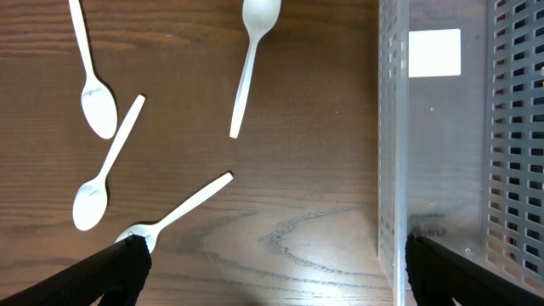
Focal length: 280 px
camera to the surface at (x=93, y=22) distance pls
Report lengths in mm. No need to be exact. 298 mm
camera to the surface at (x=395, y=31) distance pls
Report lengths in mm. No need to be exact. 211 mm
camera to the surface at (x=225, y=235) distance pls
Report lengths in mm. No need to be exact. 300 mm
